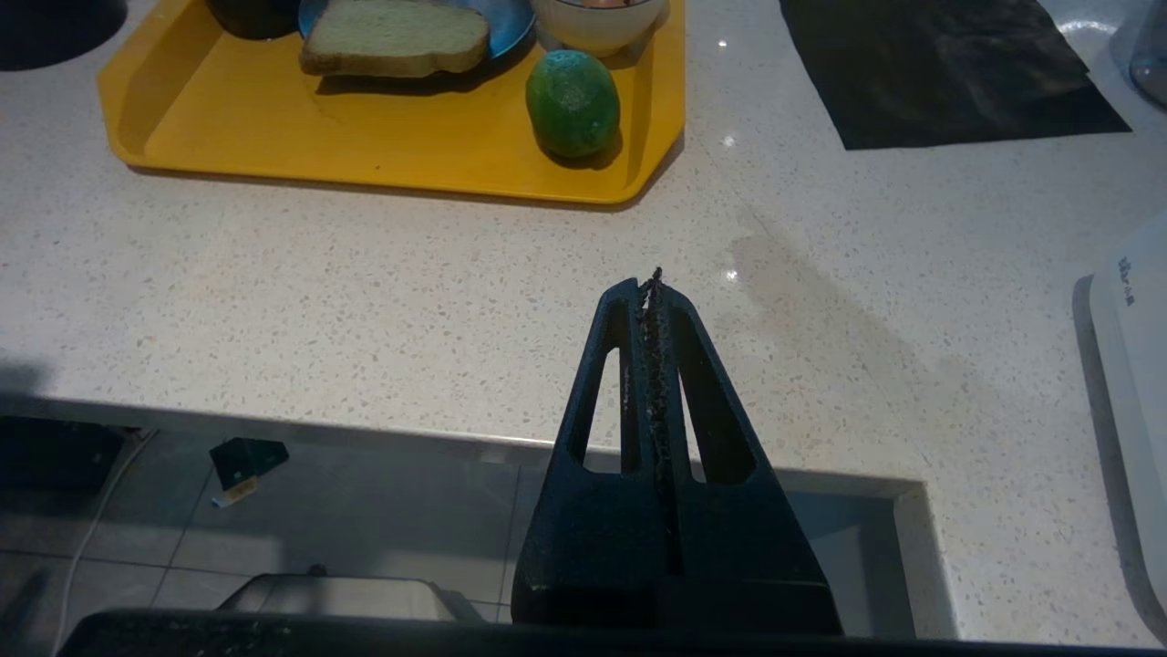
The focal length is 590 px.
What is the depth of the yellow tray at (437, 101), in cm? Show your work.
Real size ≈ 42.0 cm
Edge pixels: (101, 101), (683, 101)
Size in pixels = 683 - 101 = 582 px
Distance = focal length · real size / size in pixels = 590 · 42.0 / 582 = 42.6 cm
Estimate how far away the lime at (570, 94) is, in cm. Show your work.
Real size ≈ 6.9 cm
Edge pixels: (557, 51), (589, 154)
Size in pixels = √((589 - 557)² + (154 - 51)²) = 108 px
Distance = focal length · real size / size in pixels = 590 · 6.9 / 108 = 37.7 cm
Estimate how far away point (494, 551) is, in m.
1.13
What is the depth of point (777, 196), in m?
0.43
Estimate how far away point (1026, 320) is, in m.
0.38
